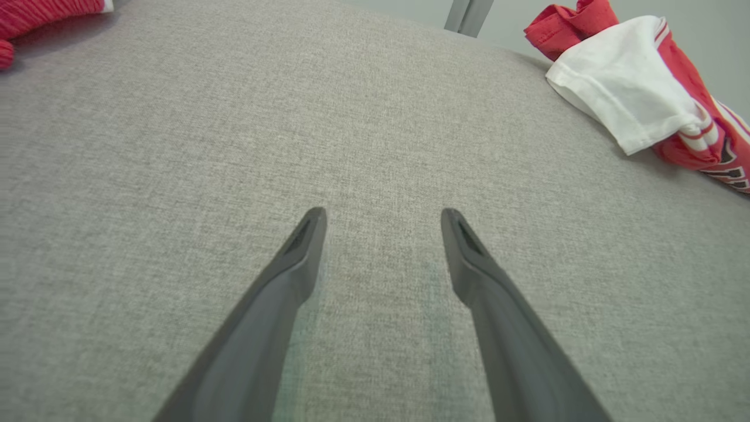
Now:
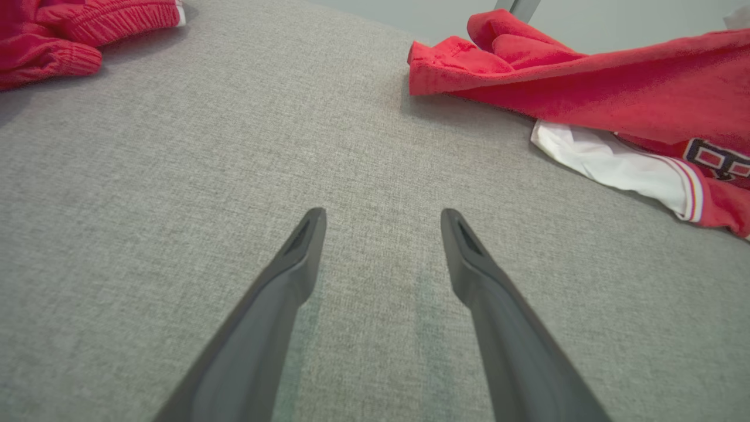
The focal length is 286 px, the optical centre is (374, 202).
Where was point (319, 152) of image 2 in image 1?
[259, 137]
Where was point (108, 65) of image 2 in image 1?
[24, 59]
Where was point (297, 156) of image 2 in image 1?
[234, 142]
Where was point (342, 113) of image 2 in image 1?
[287, 94]
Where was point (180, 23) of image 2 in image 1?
[106, 9]
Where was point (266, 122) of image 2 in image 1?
[200, 108]
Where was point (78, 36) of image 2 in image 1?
out of view
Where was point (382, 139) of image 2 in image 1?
[332, 119]
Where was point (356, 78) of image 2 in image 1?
[304, 57]
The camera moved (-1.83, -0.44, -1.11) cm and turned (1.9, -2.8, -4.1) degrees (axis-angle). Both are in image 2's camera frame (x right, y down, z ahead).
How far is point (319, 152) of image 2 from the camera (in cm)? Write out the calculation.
Same point in image 1: (259, 137)
Lens distortion: small
Without the rotation = (259, 137) rotated by (-1.9, 2.8, 4.1) degrees = (280, 141)
Parallax in x = 280 - 319 = -39 px
Pixels from centre = 280 - 374 = -94 px
Depth = (focal length * move right - pixels from centre * move ahead) / parallax = (286 * (-1.83) - (-94) * (-1.11)) / (-39) = (-523.38 - 104.34) / (-39) = -627.72 / (-39) = 16.1 cm
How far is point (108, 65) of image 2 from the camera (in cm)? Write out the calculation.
Same point in image 1: (24, 59)
Lens distortion: too large to triangulate
Depth by eye ≈ 17.1 cm
